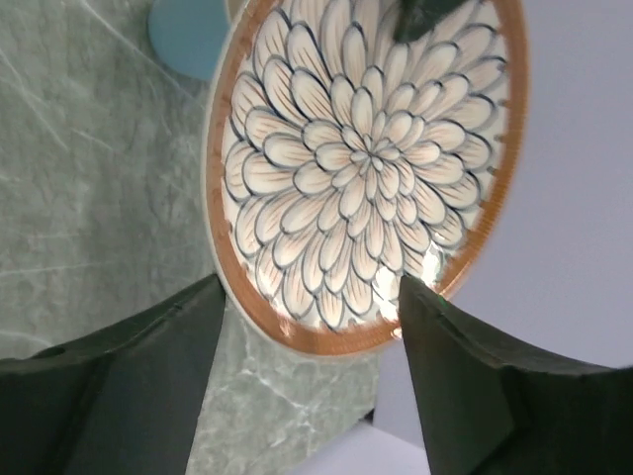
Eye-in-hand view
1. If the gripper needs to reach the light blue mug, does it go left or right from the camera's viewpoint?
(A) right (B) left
B
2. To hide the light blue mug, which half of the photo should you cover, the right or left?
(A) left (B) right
A
